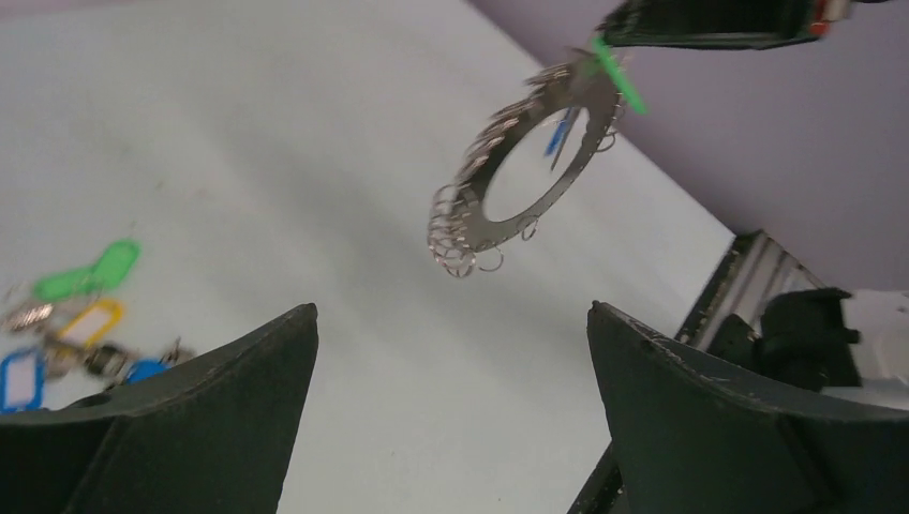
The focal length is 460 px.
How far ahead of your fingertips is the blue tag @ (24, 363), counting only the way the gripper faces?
6.3 cm
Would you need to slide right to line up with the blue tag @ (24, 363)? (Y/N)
N
